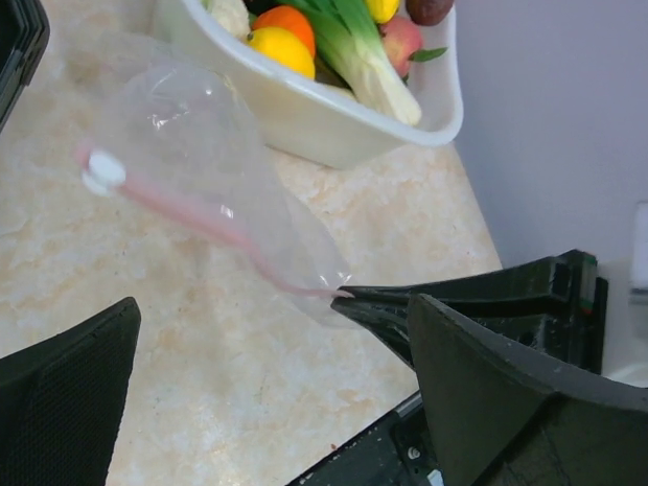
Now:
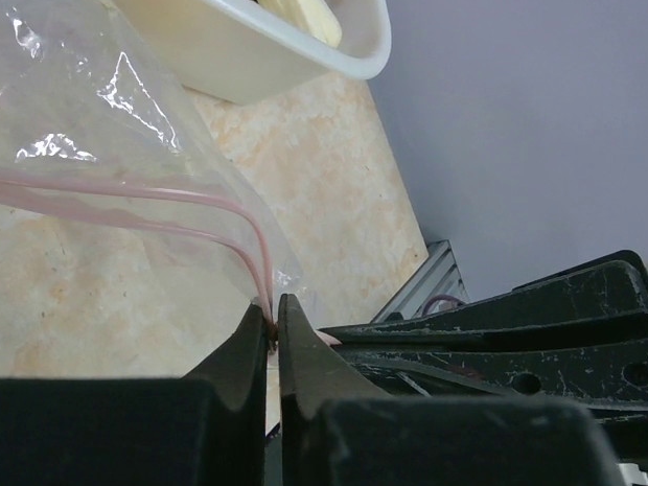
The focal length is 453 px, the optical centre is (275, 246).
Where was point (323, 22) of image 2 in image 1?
[405, 106]
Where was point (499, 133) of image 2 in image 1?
[590, 198]
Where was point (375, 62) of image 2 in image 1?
[447, 133]
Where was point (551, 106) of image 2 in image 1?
[643, 172]
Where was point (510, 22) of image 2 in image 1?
[595, 97]
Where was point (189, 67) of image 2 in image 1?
[297, 140]
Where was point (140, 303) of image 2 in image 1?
[247, 313]
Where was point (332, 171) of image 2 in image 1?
[419, 228]
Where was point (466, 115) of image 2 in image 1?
[557, 181]
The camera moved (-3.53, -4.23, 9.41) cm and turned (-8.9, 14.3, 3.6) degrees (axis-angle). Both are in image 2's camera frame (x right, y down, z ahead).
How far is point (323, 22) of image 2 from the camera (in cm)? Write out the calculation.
Match in image 1: (405, 106)
Lens distortion: small
Without the rotation = (405, 106) rotated by (8.9, -14.3, -3.6) degrees = (281, 26)
Disparity in x = 281 − 323 = -42 px
Pixels from centre = 281 − 275 = 6 px
Depth = (focal length × move right − pixels from centre × move ahead) / disparity = (453 × (-3.53) − 6 × 9.41) / (-42) = (-1599.09 − 56.46) / (-42) = -1655.55 / (-42) = 39.4 cm
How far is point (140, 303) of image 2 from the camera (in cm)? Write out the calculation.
Match in image 1: (247, 313)
Lens distortion: small
Without the rotation = (247, 313) rotated by (8.9, -14.3, -3.6) degrees = (132, 249)
Disparity in y = 249 − 303 = -54 px
Pixels from centre = 249 − 246 = 3 px
Depth = (focal length × move down − pixels from centre × move ahead) / disparity = (453 × (-4.23) − 3 × 9.41) / (-54) = (-1916.19 − 28.23) / (-54) = -1944.42 / (-54) = 36.0 cm
